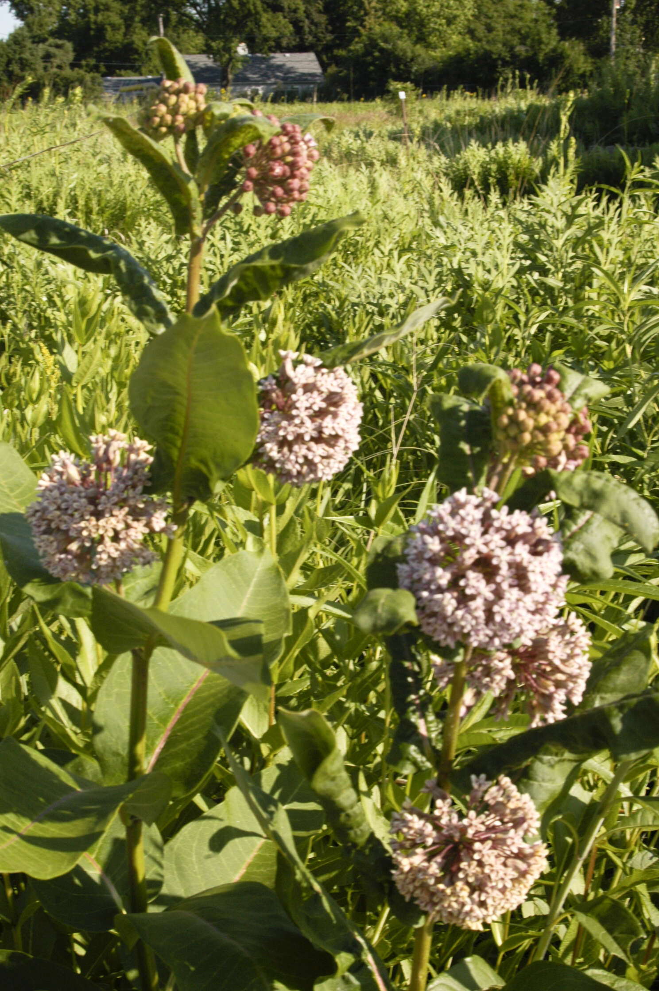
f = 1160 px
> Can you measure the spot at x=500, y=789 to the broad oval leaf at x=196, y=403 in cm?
Approximately 25.5 centimetres.
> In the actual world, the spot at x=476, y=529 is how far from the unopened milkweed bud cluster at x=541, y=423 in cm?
Approximately 6.4 centimetres.
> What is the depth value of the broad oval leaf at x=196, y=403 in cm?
Approximately 59.9 centimetres.
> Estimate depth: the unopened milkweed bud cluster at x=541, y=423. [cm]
Approximately 56.6 centimetres.
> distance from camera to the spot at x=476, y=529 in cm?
Approximately 54.7 centimetres.
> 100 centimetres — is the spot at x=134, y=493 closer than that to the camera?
Yes.
